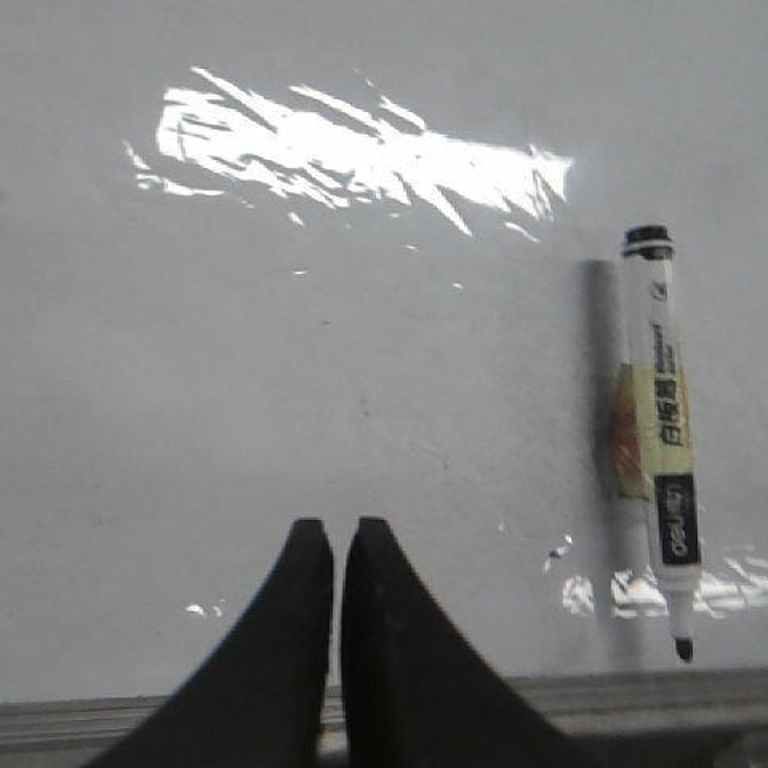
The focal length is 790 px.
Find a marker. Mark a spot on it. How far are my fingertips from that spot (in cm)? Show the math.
Where the fingertips would meet: at (340, 576), depth ≈ 11.6 cm
Marker: at (660, 420), depth ≈ 24.5 cm
Forward = object depth - fingertip depth = 24.5 - 11.6 = 12.9 cm
Right of the fingertips ≈ 9.8 cm
Down from the fingertips ≈ -1.2 cm
Distance = √(forward² + right² + down²) = √(12.9² + 9.8² + (-1.2)²) = 16.2 cm
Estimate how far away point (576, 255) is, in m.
0.273
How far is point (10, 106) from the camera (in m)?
0.230
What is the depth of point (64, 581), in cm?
21.6
